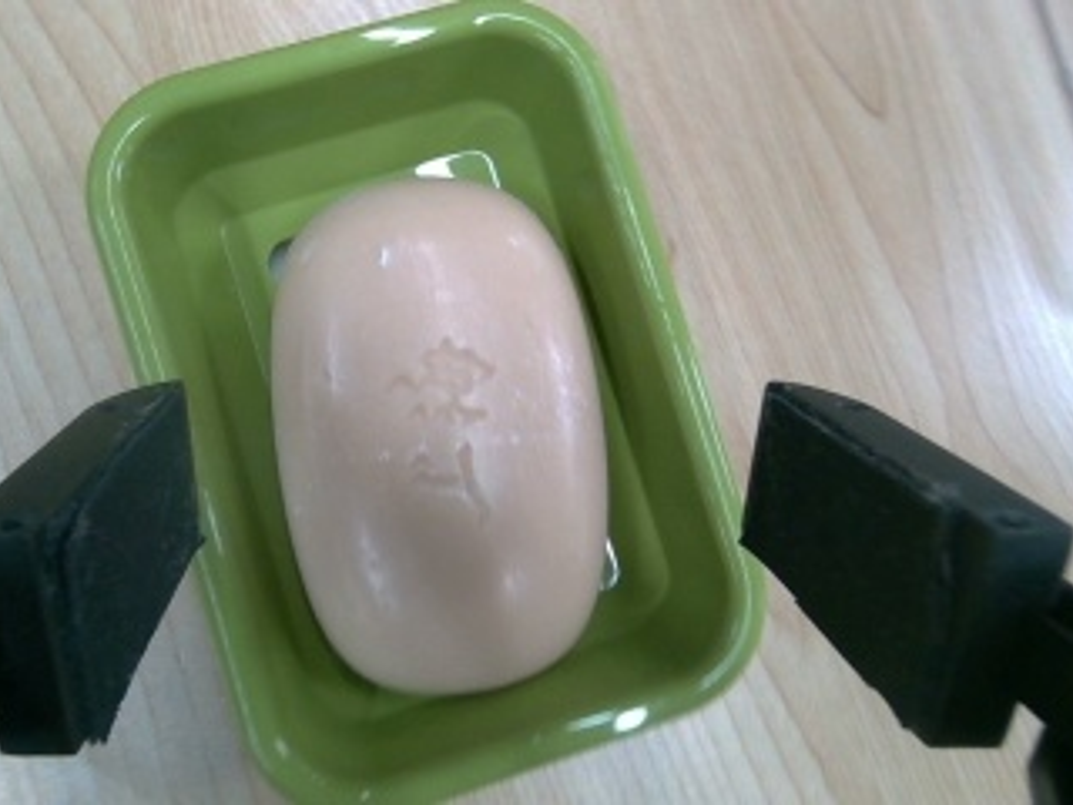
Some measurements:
I'm about to grab the pale pink soap bar. How wide is it? (Unit: mm) Return JSON.
Answer: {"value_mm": 54}
From the image, estimate how long the pale pink soap bar really is. (Unit: mm) Return JSON.
Answer: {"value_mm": 86}
I need to know which is nearer the camera, the pale pink soap bar or the green soap dish. Return JSON.
Answer: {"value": "pale pink soap bar"}
Distance, the pale pink soap bar seen at 440,431 to the green soap dish seen at 461,92? (Unit: mm) Return JSON.
Answer: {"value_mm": 67}
